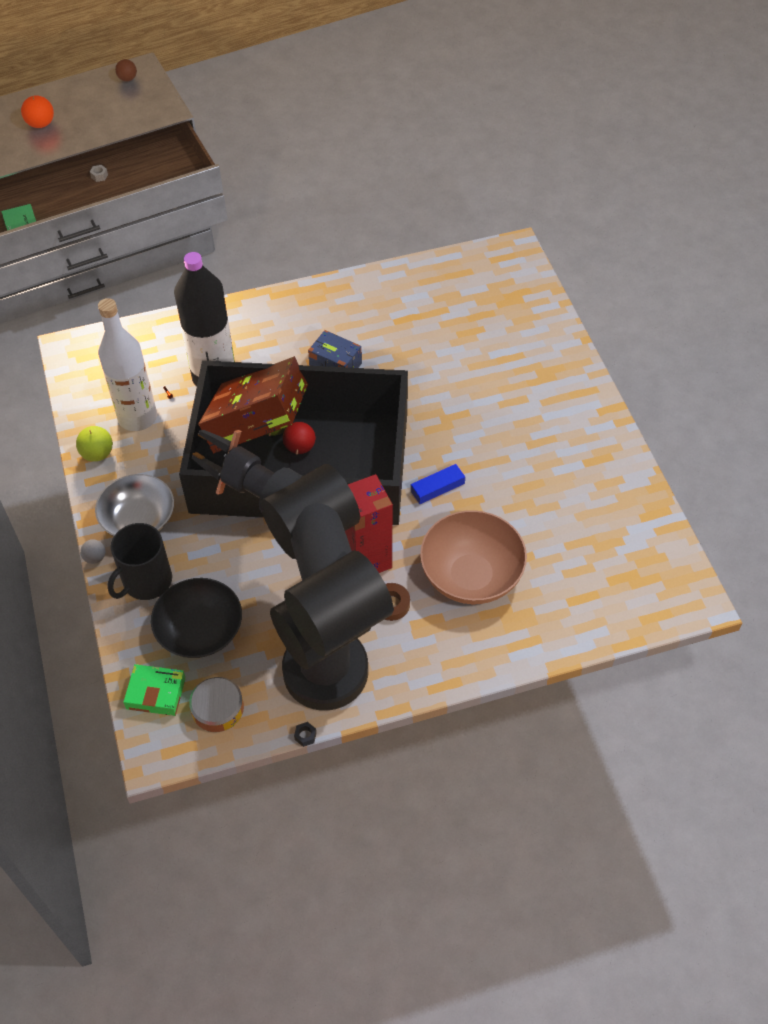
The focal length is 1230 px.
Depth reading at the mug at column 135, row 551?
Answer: Close to 7.0 ft.
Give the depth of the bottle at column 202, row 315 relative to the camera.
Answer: The camera is 7.2 ft from the bottle at column 202, row 315.
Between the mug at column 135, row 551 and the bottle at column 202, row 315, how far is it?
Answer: Best guess: 1.4 ft.
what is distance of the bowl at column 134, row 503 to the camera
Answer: Its depth is about 7.3 ft.
